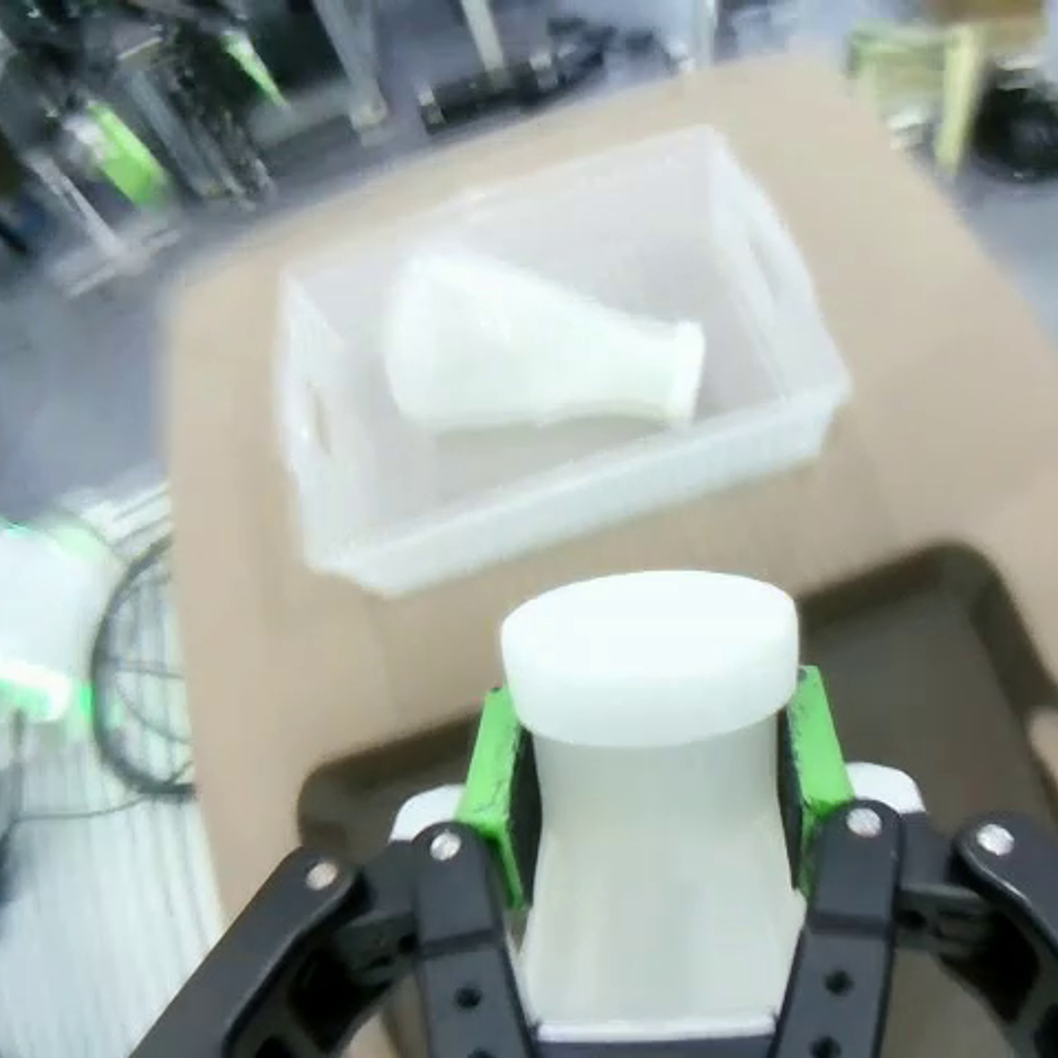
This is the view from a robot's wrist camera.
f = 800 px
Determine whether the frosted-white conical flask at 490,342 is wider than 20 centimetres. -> No.
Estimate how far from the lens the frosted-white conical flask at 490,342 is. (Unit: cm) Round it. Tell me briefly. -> About 41 centimetres from the camera.
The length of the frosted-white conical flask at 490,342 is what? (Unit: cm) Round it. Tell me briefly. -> It measures roughly 17 centimetres.
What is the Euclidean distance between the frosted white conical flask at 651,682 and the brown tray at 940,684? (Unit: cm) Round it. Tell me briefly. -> Around 32 centimetres, point to point.
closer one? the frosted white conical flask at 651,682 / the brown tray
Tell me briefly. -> Pretty sure it's the frosted white conical flask.
